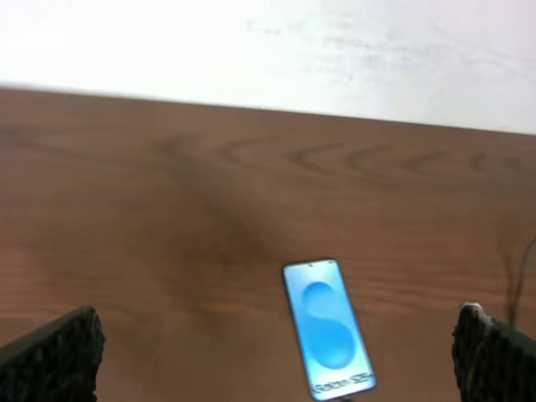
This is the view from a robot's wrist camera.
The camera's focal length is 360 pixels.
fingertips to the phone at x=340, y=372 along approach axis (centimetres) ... 20.5
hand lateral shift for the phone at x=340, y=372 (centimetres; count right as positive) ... 6.2
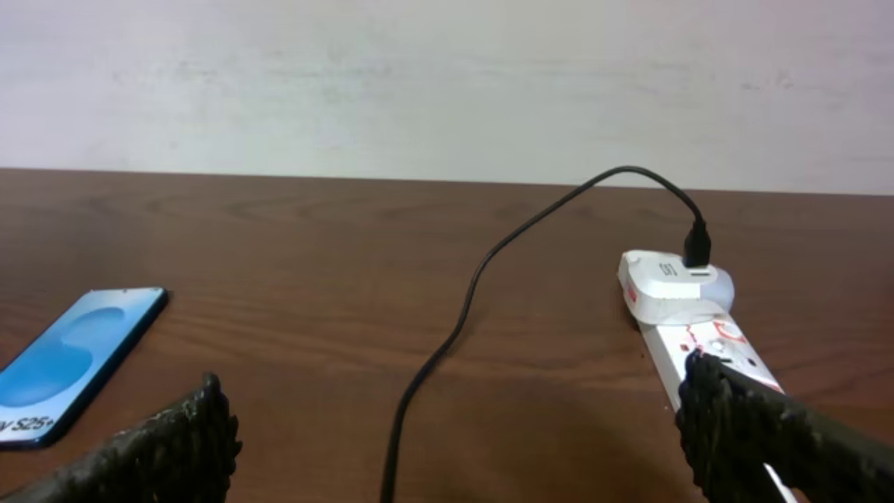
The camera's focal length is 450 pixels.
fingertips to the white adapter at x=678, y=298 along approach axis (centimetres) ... 19.7
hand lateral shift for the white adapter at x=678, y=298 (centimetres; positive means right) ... 16.1
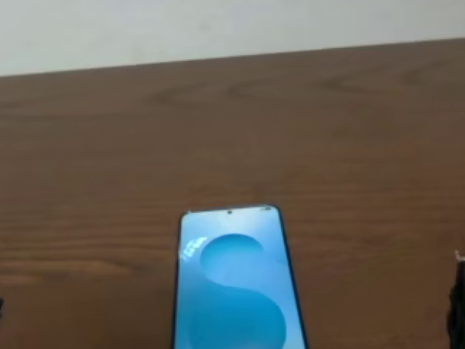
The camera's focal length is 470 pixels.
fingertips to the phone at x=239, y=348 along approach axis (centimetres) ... 10.6
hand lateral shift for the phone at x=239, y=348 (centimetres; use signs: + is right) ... 0.5
